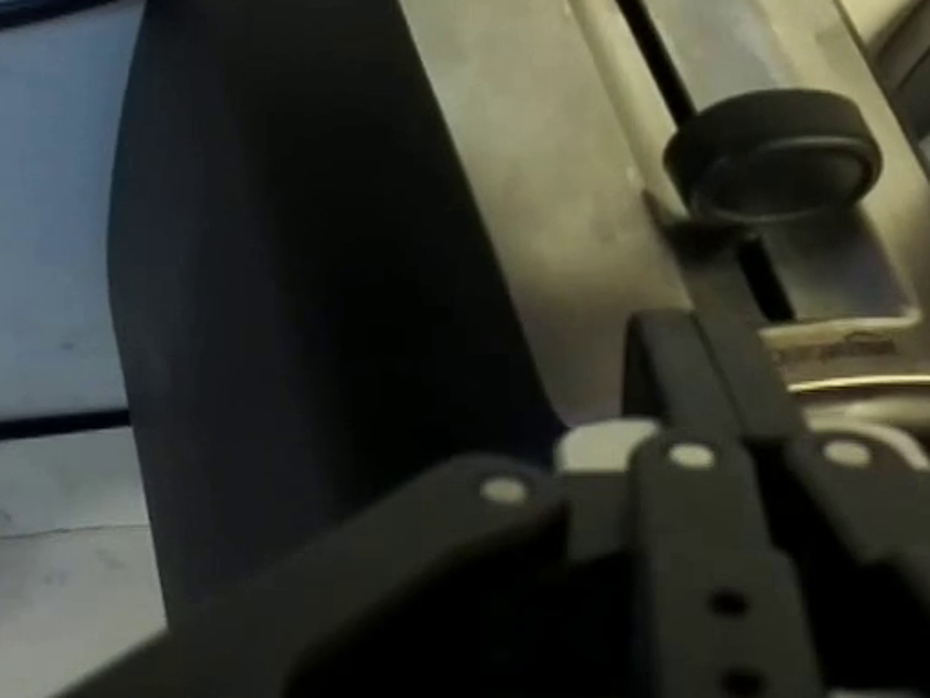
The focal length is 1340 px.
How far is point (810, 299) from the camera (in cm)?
21.8
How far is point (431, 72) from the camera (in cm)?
23.2
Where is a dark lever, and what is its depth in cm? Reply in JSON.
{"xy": [777, 152], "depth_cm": 20.9}
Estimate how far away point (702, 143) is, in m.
0.21
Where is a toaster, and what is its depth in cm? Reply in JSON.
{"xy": [306, 173], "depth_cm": 24.0}
